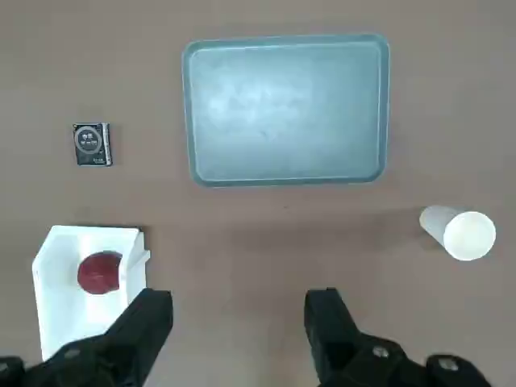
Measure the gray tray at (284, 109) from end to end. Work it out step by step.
Physical size ≈ 35.4 cm
Edge pixels: (185, 112), (387, 108)
Apparent size = √((387 - 185)² + (112 - 108)²) = 202 px
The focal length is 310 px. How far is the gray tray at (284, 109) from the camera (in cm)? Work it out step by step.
Depth = focal length · physical size / apparent size = 310 · 35.4 / 202 = 54.3 cm
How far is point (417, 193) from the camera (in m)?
0.57
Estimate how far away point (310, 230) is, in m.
0.59
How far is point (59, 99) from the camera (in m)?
0.55
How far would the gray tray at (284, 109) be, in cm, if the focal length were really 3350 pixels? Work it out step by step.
Depth = focal length · physical size / apparent size = 3350 · 35.4 / 202 = 587.1 cm
